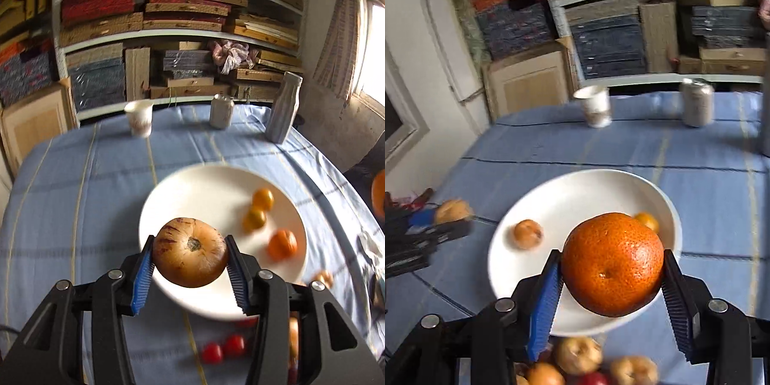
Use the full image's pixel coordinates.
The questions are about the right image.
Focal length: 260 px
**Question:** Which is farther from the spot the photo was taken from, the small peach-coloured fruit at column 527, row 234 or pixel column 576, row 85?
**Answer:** pixel column 576, row 85

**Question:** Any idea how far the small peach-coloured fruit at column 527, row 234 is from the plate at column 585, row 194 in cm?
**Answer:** 11.5 centimetres

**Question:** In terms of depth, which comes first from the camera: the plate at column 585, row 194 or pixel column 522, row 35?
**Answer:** the plate at column 585, row 194

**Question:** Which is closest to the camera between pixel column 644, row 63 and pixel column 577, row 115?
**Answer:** pixel column 577, row 115

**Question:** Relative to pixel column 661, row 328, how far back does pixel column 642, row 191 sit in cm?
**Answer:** 11.6 centimetres

